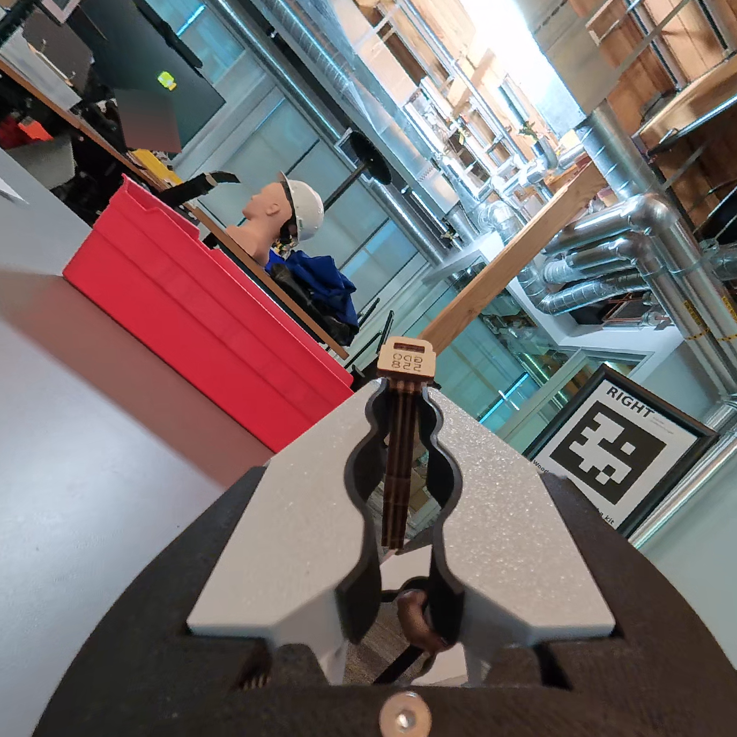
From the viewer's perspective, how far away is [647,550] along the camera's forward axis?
249.7cm

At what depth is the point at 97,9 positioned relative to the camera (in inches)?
216.80

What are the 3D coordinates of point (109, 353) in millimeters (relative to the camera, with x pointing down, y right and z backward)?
(-6, -195, -360)

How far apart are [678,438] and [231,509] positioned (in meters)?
0.90

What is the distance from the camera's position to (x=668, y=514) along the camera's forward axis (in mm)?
2447

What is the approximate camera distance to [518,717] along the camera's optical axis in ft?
0.14

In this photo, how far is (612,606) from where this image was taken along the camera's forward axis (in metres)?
0.06

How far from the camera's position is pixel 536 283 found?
160.97 inches

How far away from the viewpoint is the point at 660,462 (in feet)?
2.40

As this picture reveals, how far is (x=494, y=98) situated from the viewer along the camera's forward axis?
3.95m

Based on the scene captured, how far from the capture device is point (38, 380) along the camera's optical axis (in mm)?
260

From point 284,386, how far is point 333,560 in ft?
1.22

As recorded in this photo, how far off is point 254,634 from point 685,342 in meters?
3.70

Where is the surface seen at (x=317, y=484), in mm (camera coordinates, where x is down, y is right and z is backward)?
(25, -10, -89)

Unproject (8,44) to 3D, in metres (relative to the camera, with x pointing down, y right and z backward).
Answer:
(-1.546, -1.737, -2.587)
